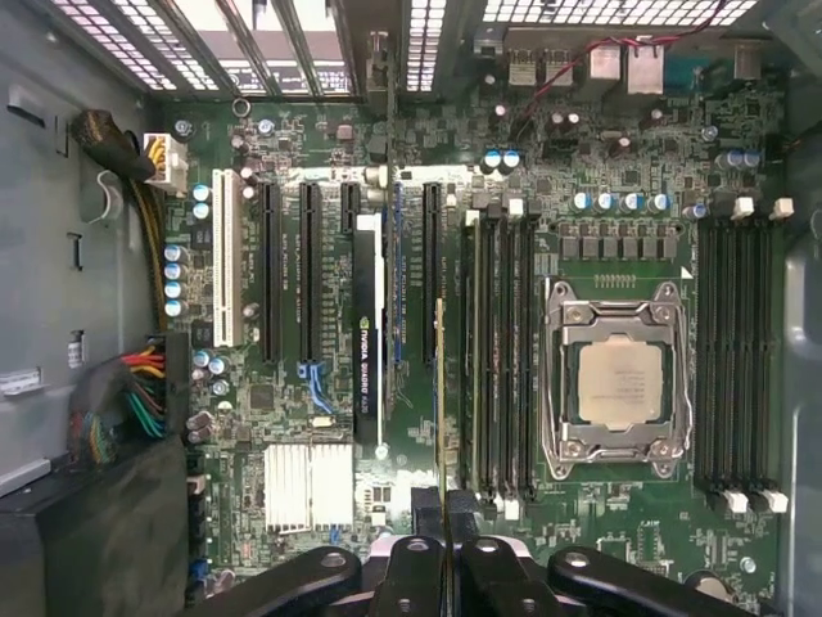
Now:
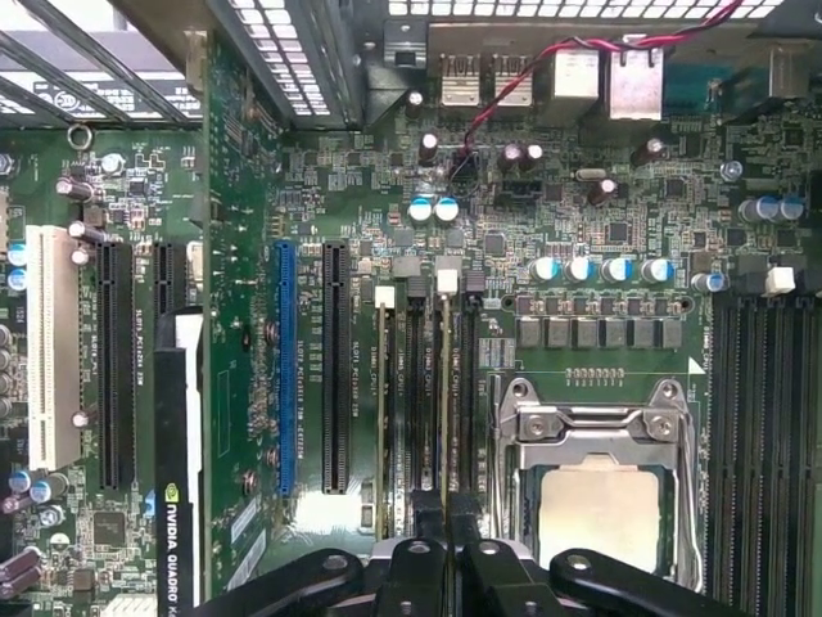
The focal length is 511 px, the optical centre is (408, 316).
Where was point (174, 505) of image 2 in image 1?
[365, 330]
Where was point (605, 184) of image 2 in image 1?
[622, 140]
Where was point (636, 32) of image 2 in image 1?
[646, 34]
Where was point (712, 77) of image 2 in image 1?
[696, 66]
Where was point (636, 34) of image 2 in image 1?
[646, 35]
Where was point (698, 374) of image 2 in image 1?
[688, 279]
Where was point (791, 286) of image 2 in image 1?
[751, 210]
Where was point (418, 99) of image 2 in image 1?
[491, 80]
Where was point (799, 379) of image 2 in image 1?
[759, 281]
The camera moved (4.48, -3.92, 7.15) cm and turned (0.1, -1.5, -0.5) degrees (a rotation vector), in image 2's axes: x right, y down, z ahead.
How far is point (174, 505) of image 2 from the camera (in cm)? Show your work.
Same point in image 1: (365, 330)
Lens distortion: small
With the camera's turn undone = (365, 330) rotated by (-0.1, 1.5, 0.5) degrees = (378, 331)
Shift in x = 378 - 174 = 204 px
Pixels from centre = 378 - 408 = -30 px
Depth = (focal length · move right - pixels from centre · move ahead) / shift = (511 · 4.48 - (-30) · 7.15) / 204 = (2289.28 - (-214.5)) / 204 = 2503.78 / 204 = 12.3 cm
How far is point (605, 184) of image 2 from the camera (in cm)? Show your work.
Same point in image 1: (622, 140)
Lens distortion: small
With the camera's turn undone = (622, 140) rotated by (-0.1, 1.5, 0.5) degrees = (639, 141)
Shift in y = 141 - 184 = -43 px
Pixels from centre = 141 - 316 = -175 px
Depth = (focal length · move down - pixels from centre · move ahead) / shift = (511 · (-3.92) - (-175) · 7.15) / (-43) = (-2003.12 - (-1251.25)) / (-43) = -751.87 / (-43) = 17.5 cm
